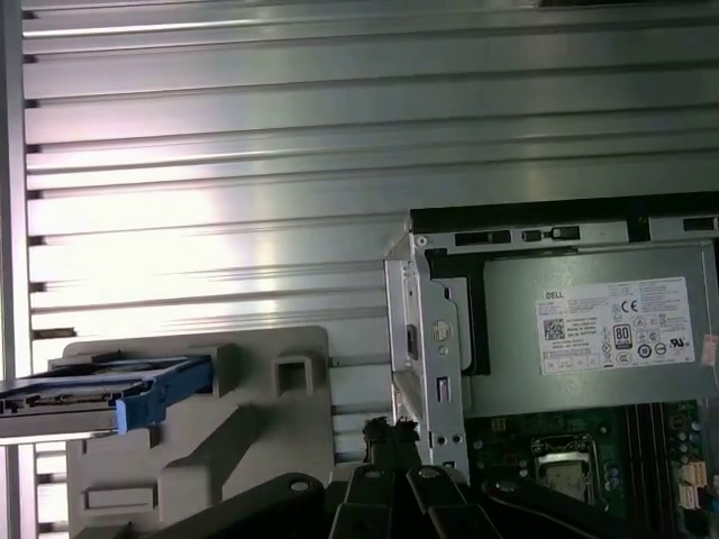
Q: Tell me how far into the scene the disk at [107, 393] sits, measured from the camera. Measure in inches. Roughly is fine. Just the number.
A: 9
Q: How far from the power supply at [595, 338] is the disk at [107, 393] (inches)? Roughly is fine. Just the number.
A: 10
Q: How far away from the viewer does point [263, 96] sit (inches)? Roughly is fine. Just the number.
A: 15
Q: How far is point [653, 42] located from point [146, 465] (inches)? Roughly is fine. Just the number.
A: 22
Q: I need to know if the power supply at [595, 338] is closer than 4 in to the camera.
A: No.
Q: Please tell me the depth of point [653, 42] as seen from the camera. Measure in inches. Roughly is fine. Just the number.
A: 15
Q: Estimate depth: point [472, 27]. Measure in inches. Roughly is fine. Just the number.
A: 15
